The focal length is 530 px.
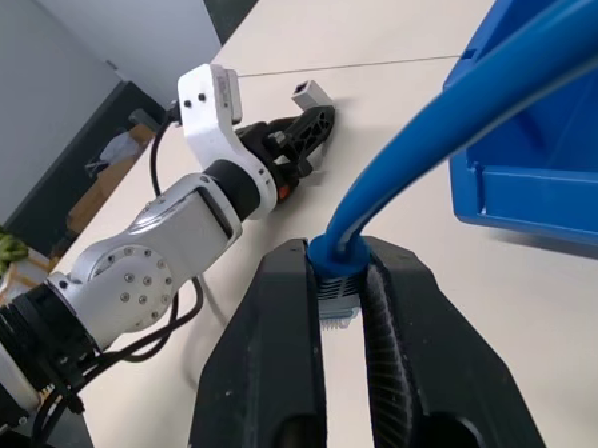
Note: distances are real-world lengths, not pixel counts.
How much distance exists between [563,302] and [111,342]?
0.822 feet

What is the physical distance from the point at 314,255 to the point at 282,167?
12.45 inches

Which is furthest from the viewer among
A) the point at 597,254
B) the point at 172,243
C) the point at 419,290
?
the point at 172,243

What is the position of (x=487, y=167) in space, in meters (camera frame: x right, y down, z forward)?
(0.079, -0.024, 0.224)

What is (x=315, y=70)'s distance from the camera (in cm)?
52.2

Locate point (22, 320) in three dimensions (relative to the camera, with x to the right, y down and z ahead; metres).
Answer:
(-0.159, 0.055, 0.295)

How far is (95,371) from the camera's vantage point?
0.327 m

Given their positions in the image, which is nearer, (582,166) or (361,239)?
(361,239)

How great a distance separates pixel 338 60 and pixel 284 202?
165 mm

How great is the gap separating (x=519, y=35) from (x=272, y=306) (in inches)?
1.72

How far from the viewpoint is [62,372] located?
0.998 feet

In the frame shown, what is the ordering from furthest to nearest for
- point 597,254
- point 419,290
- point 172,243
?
point 172,243 > point 597,254 > point 419,290

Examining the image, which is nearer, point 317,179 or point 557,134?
point 557,134

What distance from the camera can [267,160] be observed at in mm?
389

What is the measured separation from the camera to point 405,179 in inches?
2.53

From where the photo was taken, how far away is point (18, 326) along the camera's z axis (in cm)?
29.4

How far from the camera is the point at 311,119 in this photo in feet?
1.356

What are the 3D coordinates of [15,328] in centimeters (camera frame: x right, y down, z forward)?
(-16.1, 6.0, 29.3)

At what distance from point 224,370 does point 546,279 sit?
0.686ft

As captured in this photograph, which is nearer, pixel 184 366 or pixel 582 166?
pixel 582 166

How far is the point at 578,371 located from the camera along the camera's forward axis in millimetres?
211

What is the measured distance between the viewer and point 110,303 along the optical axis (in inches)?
12.41

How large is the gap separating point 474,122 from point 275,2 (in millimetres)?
738
